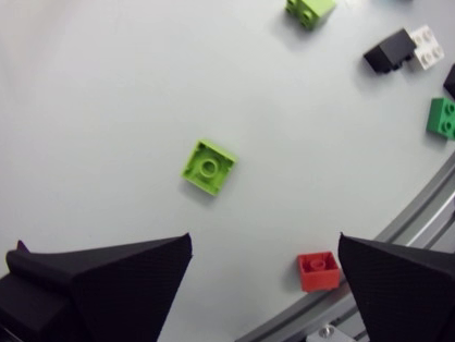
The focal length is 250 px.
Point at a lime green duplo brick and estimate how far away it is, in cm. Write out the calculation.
Pixel: (212, 161)
Opposite edges: (190, 156), (226, 177)
Apparent size = √((226 − 190)² + (177 − 156)²) = 42 px
Actual size ≈ 3.2 cm
Depth = focal length × actual size ÷ apparent size = 250 × 3.2 ÷ 42 = 19.0 cm
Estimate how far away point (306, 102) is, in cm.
18.6
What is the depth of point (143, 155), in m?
0.20
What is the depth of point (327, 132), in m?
0.19
